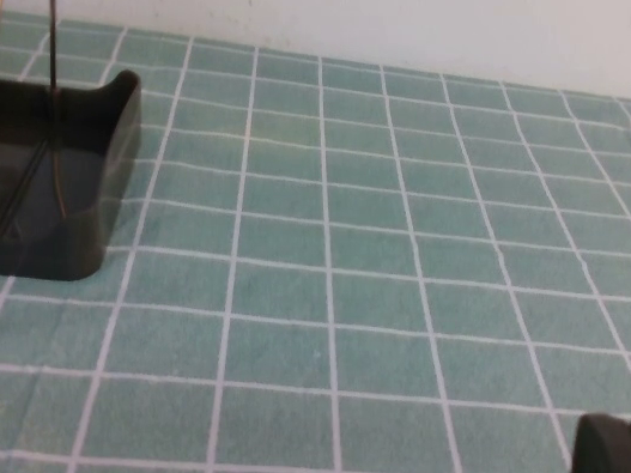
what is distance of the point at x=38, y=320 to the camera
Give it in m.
0.306 metres
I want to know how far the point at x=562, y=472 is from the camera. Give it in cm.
28.3 centimetres
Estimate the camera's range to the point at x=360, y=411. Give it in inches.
11.5 inches
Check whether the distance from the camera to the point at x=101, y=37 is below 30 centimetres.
nope
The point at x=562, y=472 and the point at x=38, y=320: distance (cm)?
22.1 centimetres
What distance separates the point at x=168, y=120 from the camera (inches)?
17.8 inches
